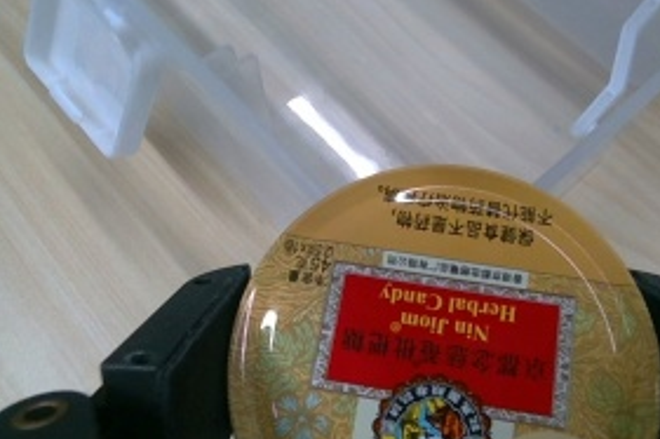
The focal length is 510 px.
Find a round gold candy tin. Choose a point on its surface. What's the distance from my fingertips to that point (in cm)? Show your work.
Where the fingertips would meet: pixel (422, 287), depth ~ 11.2 cm
Round gold candy tin: pixel (447, 393), depth ~ 7.4 cm
Ahead = object depth - fingertip depth = 7.4 - 11.2 = -3.8 cm
Right of the fingertips ~ 0.1 cm
Down from the fingertips ~ 1.3 cm
Distance = sqrt(ahead**2 + right**2 + down**2) = sqrt((-3.8)**2 + 0.1**2 + 1.3**2) = 4.0 cm
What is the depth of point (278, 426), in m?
0.074
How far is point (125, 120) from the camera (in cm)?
18.8
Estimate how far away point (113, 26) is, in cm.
16.3
